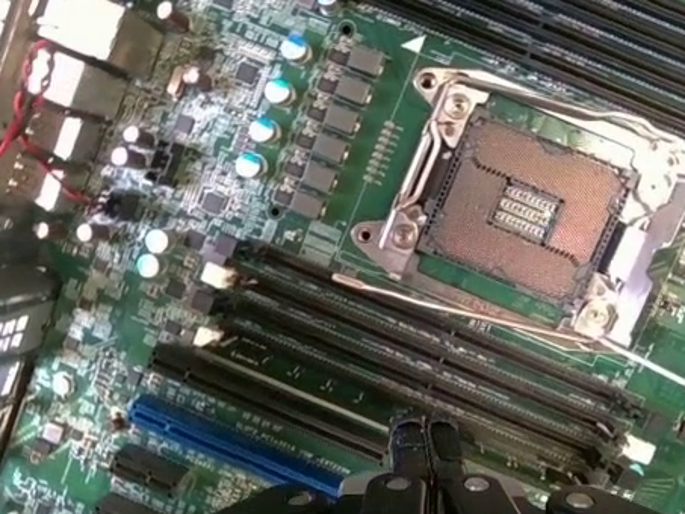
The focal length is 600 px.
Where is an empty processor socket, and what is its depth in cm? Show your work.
Pixel: (523, 207)
Edges: (445, 179), (606, 244)
Apparent span = √((606 − 445)² + (244 − 179)²) = 174 px
Physical span ≈ 5.8 cm
Distance from the camera = focal length × physical span / apparent span = 600 × 5.8 / 174 = 20.0 cm
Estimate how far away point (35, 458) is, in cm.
22.0
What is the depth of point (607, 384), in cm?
20.4
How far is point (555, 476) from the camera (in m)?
0.203
